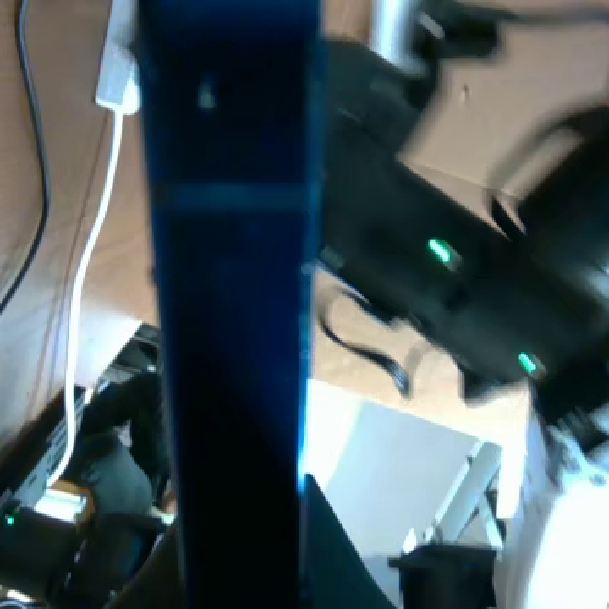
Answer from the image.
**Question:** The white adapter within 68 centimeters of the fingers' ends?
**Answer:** yes

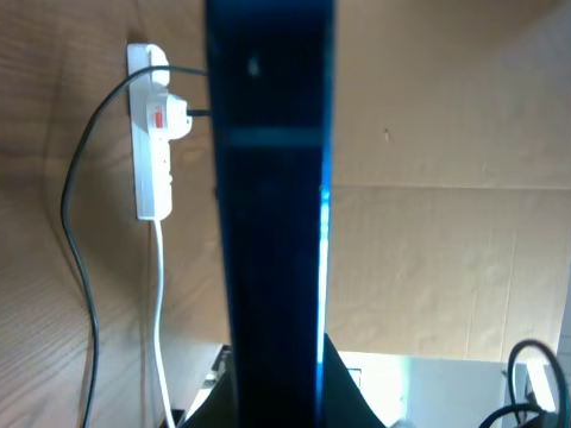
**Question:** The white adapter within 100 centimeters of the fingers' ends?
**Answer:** yes

